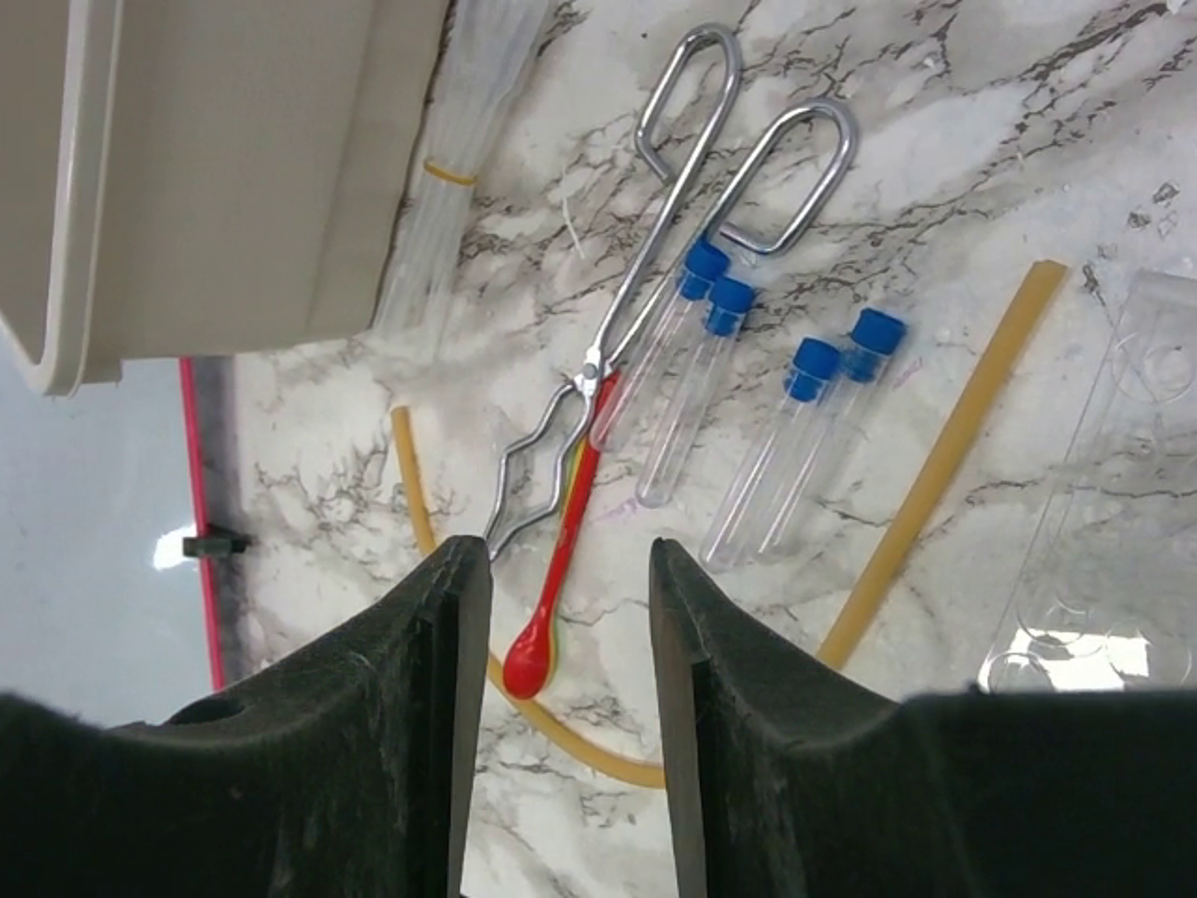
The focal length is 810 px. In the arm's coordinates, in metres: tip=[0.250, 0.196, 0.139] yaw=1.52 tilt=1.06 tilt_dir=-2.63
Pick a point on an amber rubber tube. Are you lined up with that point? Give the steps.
Amber rubber tube: pixel (638, 771)
Going straight down, the gripper lands at: (869, 502)
Offset right in the image ≈ -0.092 m
Offset up in the image ≈ -0.110 m
Image right, in the arm's axes = (cos(yaw), sin(yaw)) = (cos(1.52), sin(1.52)) = (0.051, 0.999)
Image up, in the arm's axes = (-sin(yaw), cos(yaw)) = (-0.999, 0.051)
Move = offset right × image right + offset up × image up = -0.092 × (0.051, 0.999) + (-0.110) × (-0.999, 0.051) = (0.105, -0.098) m
New position = tip + move = (0.250, 0.196) + (0.105, -0.098) = (0.355, 0.098) m
Length of the move = √(0.105² + (-0.098)²) = 0.144 m
Lined up (within 0.02 m)? 0.144 ≥ 0.02, so no
